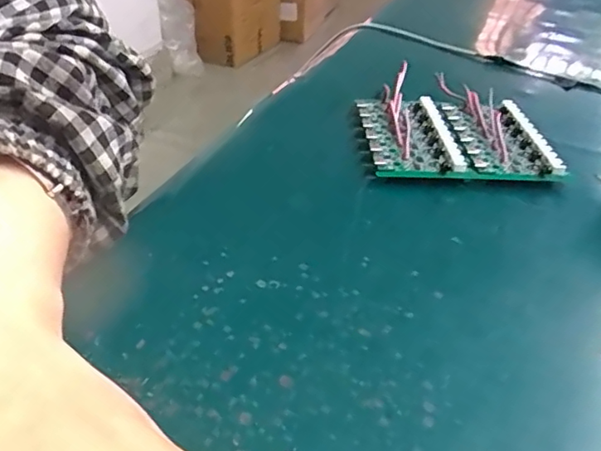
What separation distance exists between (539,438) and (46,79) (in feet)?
0.818

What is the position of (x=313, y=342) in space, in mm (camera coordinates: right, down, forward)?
(6, 50, 239)

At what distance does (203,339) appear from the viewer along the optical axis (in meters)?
0.238

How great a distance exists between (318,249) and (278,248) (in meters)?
0.021

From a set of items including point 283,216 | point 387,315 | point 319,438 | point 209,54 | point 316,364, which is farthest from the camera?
point 209,54

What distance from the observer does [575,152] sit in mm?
382

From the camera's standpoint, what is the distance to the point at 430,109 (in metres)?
0.391

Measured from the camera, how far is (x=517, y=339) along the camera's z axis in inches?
9.85

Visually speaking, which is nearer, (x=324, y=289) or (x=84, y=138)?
(x=84, y=138)

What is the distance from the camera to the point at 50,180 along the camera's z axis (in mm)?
224

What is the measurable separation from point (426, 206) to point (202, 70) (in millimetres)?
2116

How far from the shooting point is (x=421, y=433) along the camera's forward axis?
207 millimetres

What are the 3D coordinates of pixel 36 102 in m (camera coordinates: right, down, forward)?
(-0.107, -0.050, 0.225)

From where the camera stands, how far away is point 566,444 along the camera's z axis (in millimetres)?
207

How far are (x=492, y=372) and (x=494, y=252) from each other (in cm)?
7.7

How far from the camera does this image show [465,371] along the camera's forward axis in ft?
0.757

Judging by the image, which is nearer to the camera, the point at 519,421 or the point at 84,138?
the point at 519,421

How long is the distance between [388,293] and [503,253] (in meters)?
0.070

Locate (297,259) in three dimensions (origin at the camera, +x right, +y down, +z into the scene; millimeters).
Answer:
(-2, 17, 281)

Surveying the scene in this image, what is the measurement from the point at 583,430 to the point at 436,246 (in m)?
0.112

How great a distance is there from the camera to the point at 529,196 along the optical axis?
333 millimetres

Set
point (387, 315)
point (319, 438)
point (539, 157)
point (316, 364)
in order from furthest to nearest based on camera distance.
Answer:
point (539, 157) > point (387, 315) > point (316, 364) > point (319, 438)

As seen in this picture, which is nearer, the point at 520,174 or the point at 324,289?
the point at 324,289
